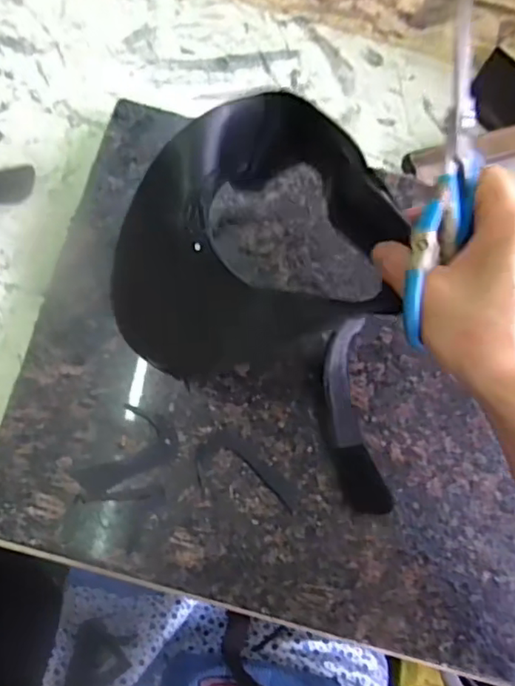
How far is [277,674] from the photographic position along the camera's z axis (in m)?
0.53

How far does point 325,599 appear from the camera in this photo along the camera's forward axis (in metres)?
0.37

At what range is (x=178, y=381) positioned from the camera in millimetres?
407

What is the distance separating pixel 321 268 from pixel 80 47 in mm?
297

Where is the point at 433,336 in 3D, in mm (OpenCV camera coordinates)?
(91, 0, 351)

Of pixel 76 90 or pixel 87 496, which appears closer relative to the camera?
pixel 87 496

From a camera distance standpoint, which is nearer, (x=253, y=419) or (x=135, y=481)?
(x=135, y=481)

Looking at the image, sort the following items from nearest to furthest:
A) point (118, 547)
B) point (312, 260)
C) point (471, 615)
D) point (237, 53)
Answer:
1. point (118, 547)
2. point (471, 615)
3. point (312, 260)
4. point (237, 53)

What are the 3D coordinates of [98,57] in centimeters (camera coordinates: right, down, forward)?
(-14.6, -24.7, 53.9)

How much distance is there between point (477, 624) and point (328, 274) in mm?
261

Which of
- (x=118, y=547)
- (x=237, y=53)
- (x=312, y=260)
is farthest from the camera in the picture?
(x=237, y=53)

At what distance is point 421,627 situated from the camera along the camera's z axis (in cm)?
38.2

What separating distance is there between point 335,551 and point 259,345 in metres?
0.15

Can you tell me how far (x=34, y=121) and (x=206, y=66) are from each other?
0.16 m

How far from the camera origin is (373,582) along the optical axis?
38.6 cm

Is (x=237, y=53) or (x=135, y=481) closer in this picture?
(x=135, y=481)

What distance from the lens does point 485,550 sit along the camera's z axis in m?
0.42

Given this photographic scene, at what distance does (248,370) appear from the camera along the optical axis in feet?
1.39

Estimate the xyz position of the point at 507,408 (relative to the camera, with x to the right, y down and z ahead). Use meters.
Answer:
(0.125, 0.038, 0.336)

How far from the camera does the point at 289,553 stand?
381 millimetres

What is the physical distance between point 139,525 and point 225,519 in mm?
57

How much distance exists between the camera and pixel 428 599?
1.284 ft

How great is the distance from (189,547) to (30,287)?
230 millimetres
